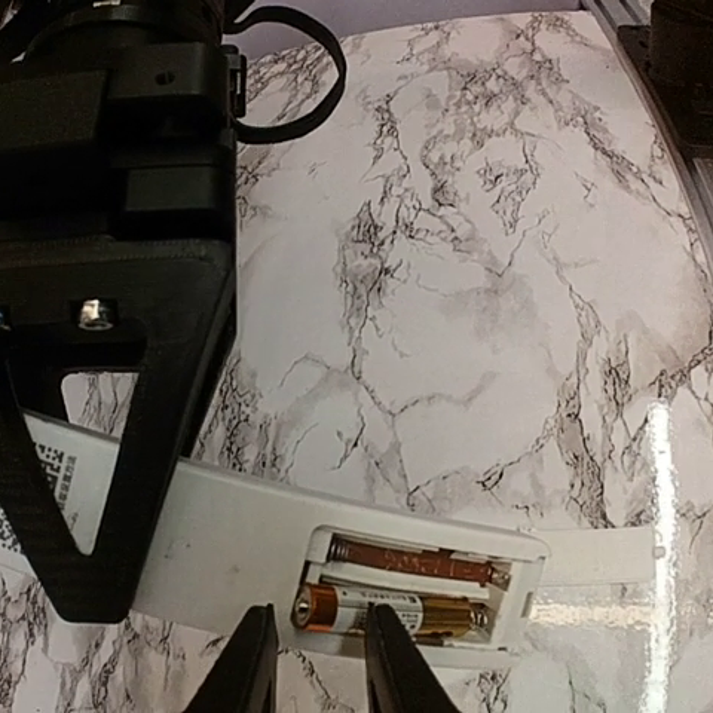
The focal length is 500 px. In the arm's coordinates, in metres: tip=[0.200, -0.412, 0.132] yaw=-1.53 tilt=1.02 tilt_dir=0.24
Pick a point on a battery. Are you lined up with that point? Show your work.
Battery: at (324, 608)
Spot straight below the gripper: (322, 627)
Offset right in the picture ≈ 0.001 m
Offset up in the picture ≈ 0.005 m
Picture right, in the arm's axes = (cos(yaw), sin(yaw)) = (cos(-1.53), sin(-1.53)) = (0.041, -0.999)
Picture up, in the arm's axes = (-sin(yaw), cos(yaw)) = (0.999, 0.041)
Move = offset right · picture right + offset up · picture up = 0.001 · (0.041, -0.999) + 0.005 · (0.999, 0.041) = (0.005, -0.001) m
New position = tip + move = (0.200, -0.412) + (0.005, -0.001) = (0.205, -0.413) m
Distance to move = √(0.005² + (-0.001)²) = 0.005 m
Lined up (within 0.02 m)? 0.005 < 0.02, so yes
